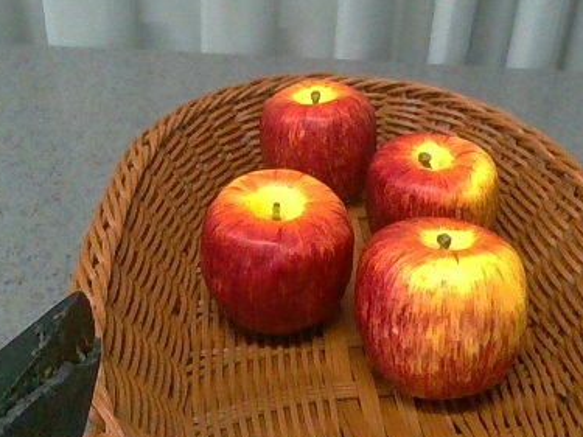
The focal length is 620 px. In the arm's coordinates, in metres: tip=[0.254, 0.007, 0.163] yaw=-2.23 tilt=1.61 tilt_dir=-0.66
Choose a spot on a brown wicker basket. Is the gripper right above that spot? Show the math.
Brown wicker basket: pixel (223, 433)
Going straight down, the gripper lands: below the image
Error right in the image ~ -0.029 m
Error up in the image ~ 0.085 m
Image right, in the arm's axes = (cos(yaw), sin(yaw)) = (cos(-2.23), sin(-2.23)) = (-0.612, -0.790)
Image up, in the arm's axes = (-sin(yaw), cos(yaw)) = (0.790, -0.612)
Move = error right * image right + error up * image up = -0.029 * (-0.612, -0.790) + 0.085 * (0.790, -0.612) = (0.085, -0.029) m
New position = tip + move = (0.254, 0.007) + (0.085, -0.029) = (0.339, -0.022) m
Length of the move = sqrt(0.085**2 + (-0.029)**2) = 0.090 m
Lined up (within 0.02 m)? 0.090 >= 0.02, so no
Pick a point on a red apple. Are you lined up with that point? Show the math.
Red apple: pixel (423, 173)
Going straight down, the gripper lands: below the image
Error right in the image ~ 0.061 m
Error up in the image ~ 0.189 m
Image right, in the arm's axes = (cos(yaw), sin(yaw)) = (cos(-2.23), sin(-2.23)) = (-0.612, -0.790)
Image up, in the arm's axes = (-sin(yaw), cos(yaw)) = (0.790, -0.612)
Move = error right * image right + error up * image up = 0.061 * (-0.612, -0.790) + 0.189 * (0.790, -0.612) = (0.112, -0.164) m
New position = tip + move = (0.254, 0.007) + (0.112, -0.164) = (0.366, -0.157) m
Length of the move = sqrt(0.112**2 + (-0.164)**2) = 0.199 m
Lined up (within 0.02 m)? 0.199 >= 0.02, so no
